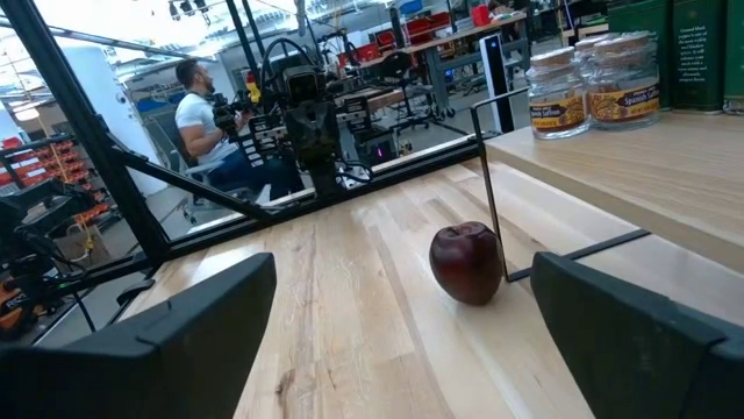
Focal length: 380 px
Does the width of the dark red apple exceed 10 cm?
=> no
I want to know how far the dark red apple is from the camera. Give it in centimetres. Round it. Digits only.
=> 33
